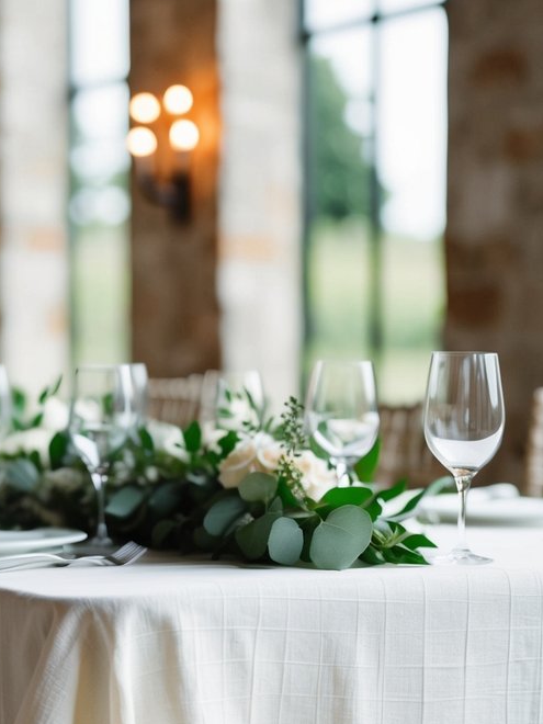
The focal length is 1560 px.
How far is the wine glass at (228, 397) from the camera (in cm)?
210.5
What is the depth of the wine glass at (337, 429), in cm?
182.1
